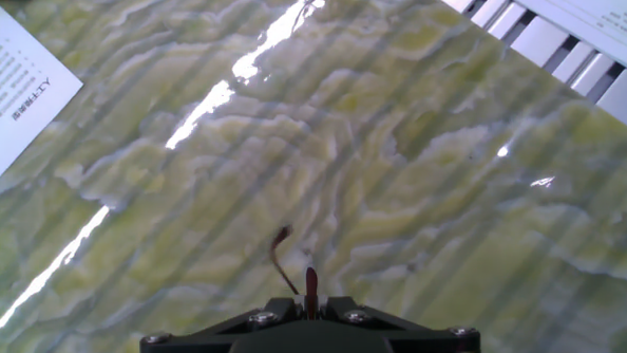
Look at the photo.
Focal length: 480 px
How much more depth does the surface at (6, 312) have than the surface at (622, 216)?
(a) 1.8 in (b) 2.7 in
b
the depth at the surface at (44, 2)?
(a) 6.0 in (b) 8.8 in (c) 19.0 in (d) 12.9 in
c
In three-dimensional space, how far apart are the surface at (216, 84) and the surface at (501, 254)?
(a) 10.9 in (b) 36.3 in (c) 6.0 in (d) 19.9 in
a
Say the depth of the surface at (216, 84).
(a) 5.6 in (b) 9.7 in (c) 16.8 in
c
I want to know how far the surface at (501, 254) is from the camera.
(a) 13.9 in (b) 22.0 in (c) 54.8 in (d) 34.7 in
a
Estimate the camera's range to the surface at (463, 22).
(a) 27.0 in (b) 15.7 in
b
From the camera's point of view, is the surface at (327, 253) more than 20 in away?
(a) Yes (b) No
b
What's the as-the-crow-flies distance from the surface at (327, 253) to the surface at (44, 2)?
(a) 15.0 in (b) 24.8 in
a
